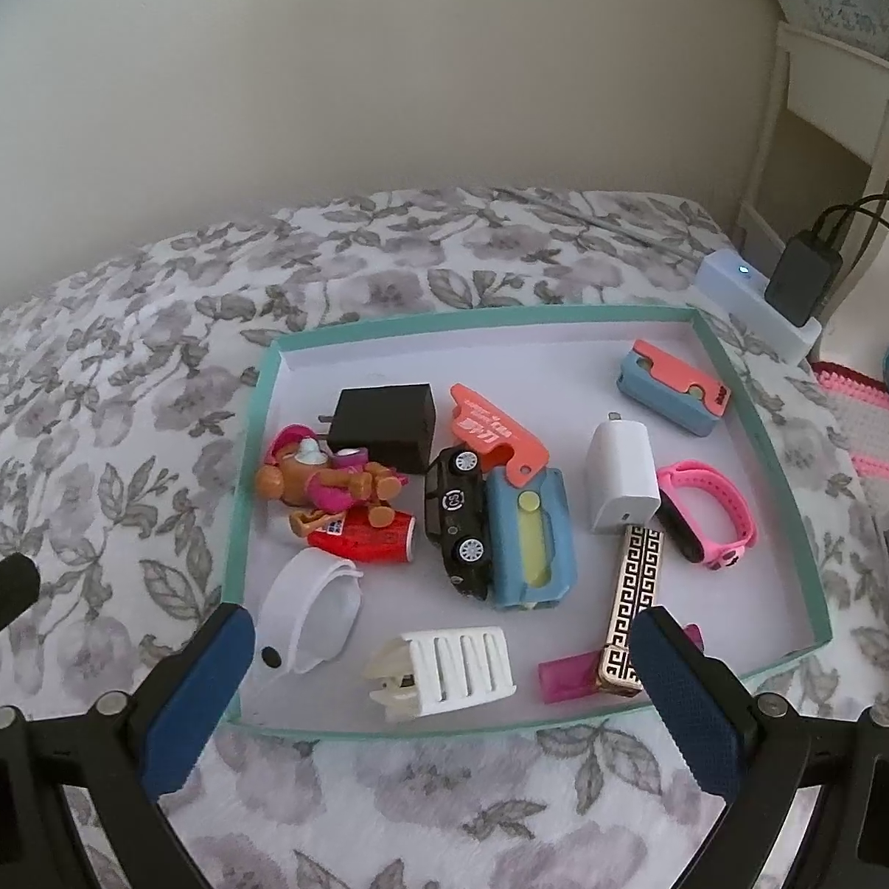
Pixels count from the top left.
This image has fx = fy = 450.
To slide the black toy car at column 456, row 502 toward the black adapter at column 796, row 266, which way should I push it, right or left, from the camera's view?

Right

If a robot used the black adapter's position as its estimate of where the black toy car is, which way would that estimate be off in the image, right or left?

Right

